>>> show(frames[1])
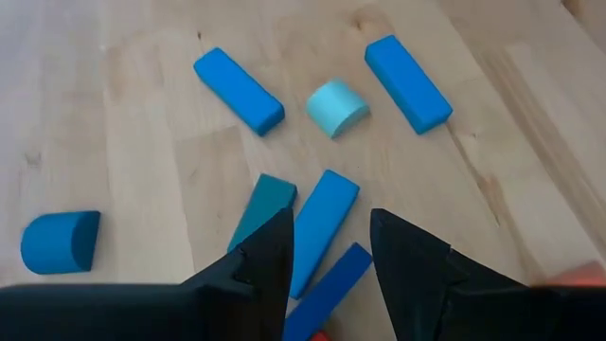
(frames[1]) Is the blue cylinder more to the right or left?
left
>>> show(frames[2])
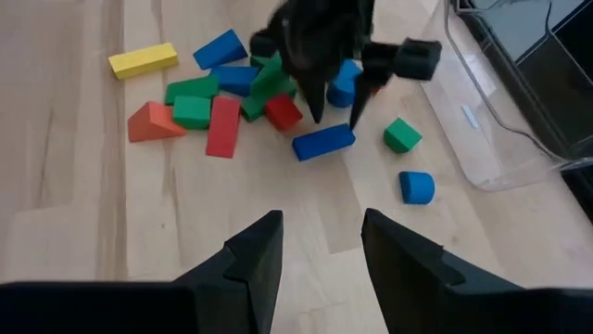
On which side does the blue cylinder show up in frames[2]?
right
